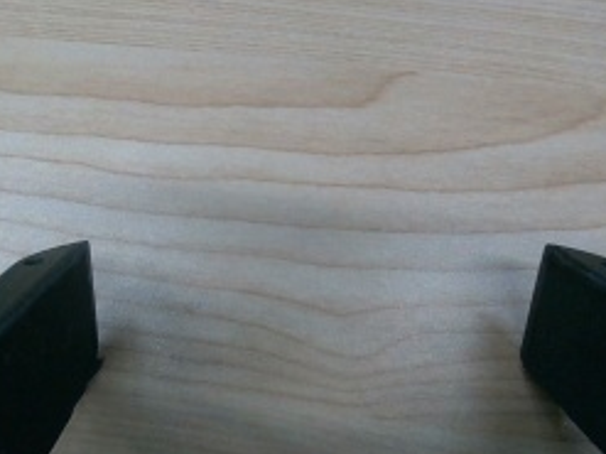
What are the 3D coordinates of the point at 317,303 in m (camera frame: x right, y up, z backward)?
(0.003, -0.015, -0.106)

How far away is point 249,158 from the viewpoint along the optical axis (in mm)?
123

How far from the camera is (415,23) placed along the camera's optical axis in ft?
0.487

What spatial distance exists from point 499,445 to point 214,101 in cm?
9.6

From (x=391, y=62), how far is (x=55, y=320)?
105 mm

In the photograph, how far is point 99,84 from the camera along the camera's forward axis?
13.1 centimetres

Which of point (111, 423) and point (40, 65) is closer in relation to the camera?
point (111, 423)

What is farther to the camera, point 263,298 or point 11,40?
point 11,40

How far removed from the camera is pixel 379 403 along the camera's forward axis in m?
0.098

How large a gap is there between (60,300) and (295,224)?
2.14 inches

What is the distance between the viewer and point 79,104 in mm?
128

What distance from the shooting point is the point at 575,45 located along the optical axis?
148 mm

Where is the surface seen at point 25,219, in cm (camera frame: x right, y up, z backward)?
(-6.0, 0.2, -11.1)

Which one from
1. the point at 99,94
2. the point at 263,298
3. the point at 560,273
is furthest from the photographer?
the point at 99,94

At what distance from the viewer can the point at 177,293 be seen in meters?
0.105

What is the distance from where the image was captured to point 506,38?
0.485 ft

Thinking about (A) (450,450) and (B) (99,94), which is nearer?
(A) (450,450)

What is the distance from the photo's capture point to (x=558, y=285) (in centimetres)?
8.5

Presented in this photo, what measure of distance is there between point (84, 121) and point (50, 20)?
0.039m

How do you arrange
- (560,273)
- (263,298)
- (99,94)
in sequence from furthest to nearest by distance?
(99,94)
(263,298)
(560,273)

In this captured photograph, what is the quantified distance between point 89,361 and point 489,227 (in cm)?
8.6

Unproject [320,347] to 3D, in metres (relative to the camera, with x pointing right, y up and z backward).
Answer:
(0.003, -0.023, -0.102)

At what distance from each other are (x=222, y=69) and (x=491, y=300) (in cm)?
8.4
